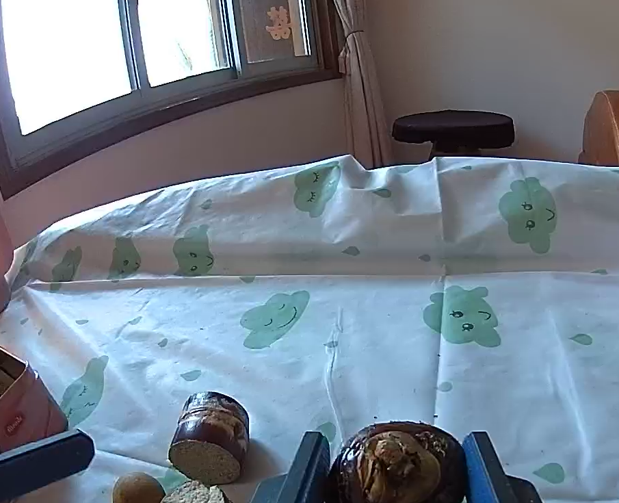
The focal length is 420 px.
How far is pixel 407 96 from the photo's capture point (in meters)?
2.345

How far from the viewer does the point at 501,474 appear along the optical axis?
8.1cm

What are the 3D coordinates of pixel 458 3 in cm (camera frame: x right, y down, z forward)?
(72.9, -144.0, 196.1)

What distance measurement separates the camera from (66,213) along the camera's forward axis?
118.2 centimetres

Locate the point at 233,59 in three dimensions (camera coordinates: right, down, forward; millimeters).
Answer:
(-373, -880, 1758)

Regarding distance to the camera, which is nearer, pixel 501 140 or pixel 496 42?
pixel 501 140

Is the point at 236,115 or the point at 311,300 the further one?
the point at 236,115

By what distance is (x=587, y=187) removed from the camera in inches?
10.88

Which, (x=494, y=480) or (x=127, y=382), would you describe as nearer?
(x=494, y=480)

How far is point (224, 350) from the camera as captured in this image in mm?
259

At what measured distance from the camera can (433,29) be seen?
2105 millimetres

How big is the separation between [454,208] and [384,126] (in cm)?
213.9

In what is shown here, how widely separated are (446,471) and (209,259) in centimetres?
30.1

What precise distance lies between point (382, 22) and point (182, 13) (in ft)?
4.041

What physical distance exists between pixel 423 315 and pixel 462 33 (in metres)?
2.314

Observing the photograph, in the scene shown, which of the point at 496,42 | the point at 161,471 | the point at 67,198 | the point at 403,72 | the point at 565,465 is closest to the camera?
the point at 565,465

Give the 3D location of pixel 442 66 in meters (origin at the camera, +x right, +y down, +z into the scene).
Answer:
(0.697, -1.089, 2.164)

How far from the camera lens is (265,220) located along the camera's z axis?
36.1cm

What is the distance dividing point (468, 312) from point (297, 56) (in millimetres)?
2125

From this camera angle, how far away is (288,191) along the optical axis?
1.210 ft

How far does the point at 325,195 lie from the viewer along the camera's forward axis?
35.4 centimetres

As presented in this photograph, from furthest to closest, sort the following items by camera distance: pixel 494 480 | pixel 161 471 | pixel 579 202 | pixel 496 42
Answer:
pixel 496 42, pixel 579 202, pixel 161 471, pixel 494 480

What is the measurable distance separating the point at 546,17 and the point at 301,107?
137.2cm
